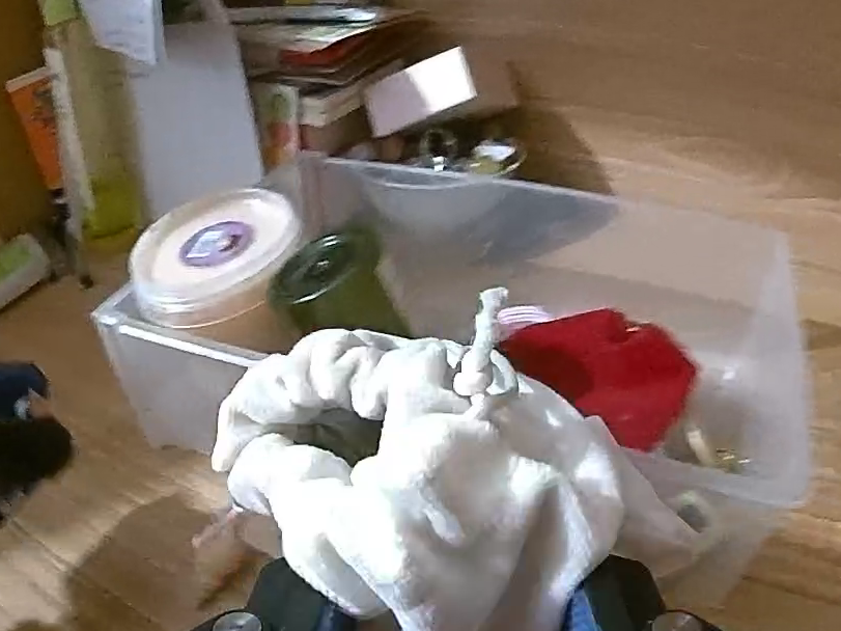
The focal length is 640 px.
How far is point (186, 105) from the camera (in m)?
0.362
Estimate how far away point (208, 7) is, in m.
0.299
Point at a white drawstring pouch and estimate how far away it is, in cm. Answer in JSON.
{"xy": [461, 538], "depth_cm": 8.4}
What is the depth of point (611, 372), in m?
0.235
